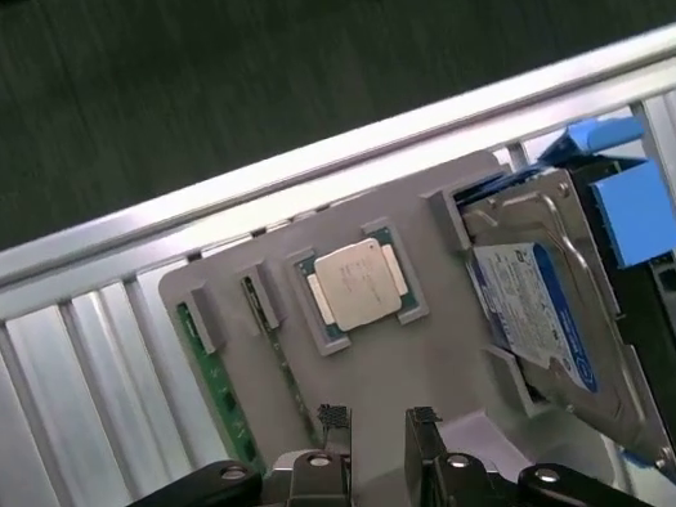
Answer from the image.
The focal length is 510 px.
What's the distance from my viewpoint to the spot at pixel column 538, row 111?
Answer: Around 30.0 cm.
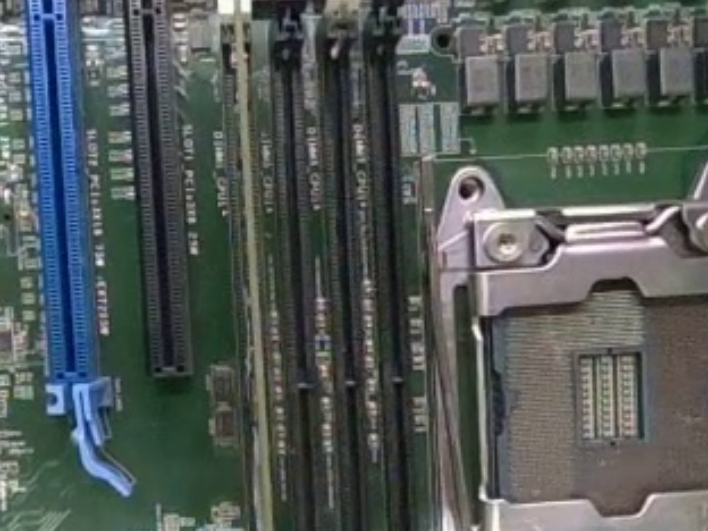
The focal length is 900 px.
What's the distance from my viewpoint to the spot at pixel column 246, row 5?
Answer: Around 18.1 cm.
